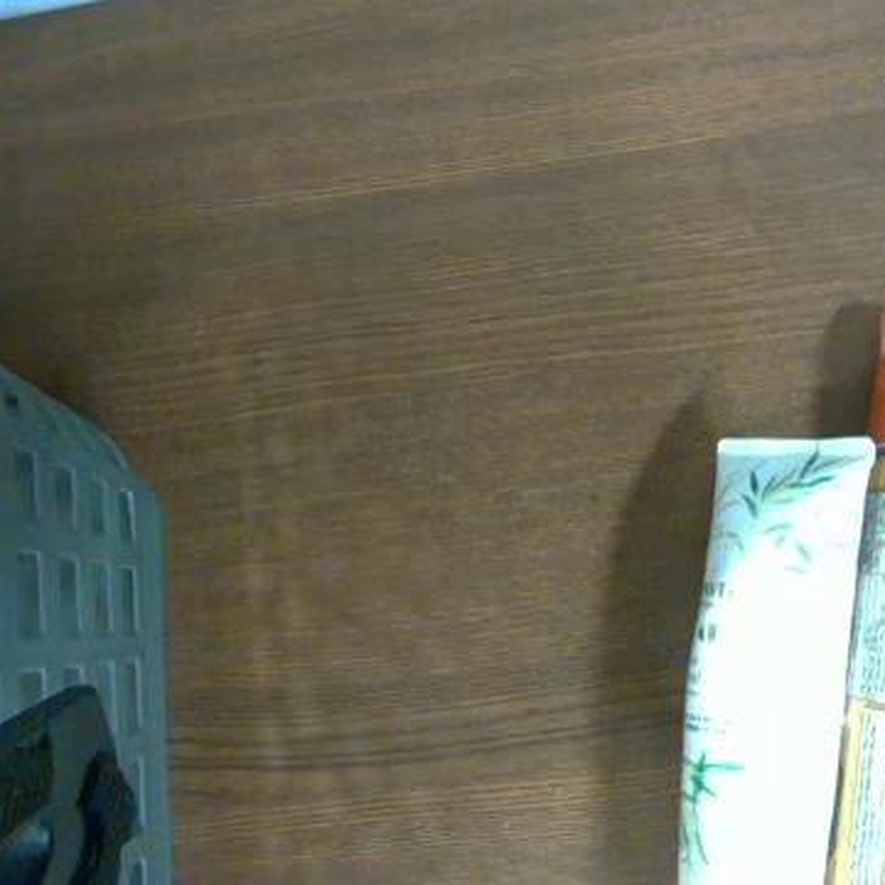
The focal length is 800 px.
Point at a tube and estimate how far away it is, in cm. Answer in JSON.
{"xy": [768, 662], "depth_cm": 29.6}
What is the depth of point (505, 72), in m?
0.413
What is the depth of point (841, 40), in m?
0.395
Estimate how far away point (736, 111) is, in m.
0.393
